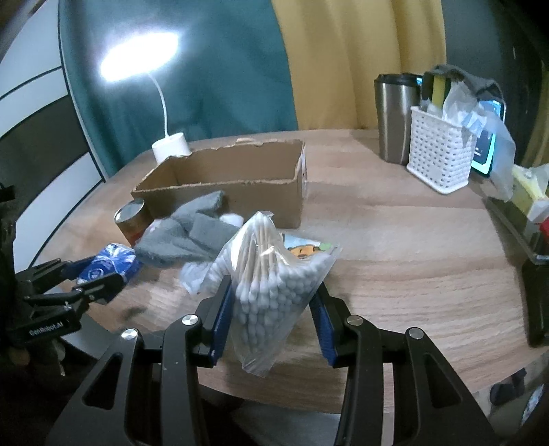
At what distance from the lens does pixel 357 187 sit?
0.973ft

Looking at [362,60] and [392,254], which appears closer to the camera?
[392,254]

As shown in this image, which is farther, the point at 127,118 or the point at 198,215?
the point at 127,118

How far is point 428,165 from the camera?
252 millimetres

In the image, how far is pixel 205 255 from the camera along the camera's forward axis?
180mm

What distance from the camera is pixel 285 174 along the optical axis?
329mm

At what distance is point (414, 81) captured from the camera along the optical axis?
8.72 inches

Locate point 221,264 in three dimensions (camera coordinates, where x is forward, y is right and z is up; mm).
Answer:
(127, -30, -24)

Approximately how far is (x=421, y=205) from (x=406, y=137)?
13.2 cm

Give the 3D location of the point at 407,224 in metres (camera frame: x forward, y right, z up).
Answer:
(0.222, 0.170, 0.000)

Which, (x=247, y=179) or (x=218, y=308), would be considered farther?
(x=247, y=179)

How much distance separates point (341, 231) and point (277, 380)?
173 mm

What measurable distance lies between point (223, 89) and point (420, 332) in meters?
0.626

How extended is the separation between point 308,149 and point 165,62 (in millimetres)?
503

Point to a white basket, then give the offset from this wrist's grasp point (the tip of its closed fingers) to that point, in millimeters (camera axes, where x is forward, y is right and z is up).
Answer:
(439,154), offset (92, 244, 138)

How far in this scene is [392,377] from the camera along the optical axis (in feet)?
0.372

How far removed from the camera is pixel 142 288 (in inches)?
8.71

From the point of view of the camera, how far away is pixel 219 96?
0.507m

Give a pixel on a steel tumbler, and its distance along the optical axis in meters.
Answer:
(394, 116), 0.275 meters

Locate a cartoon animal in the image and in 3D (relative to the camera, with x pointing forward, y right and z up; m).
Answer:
[305, 248], at (0.197, 0.033, -0.022)
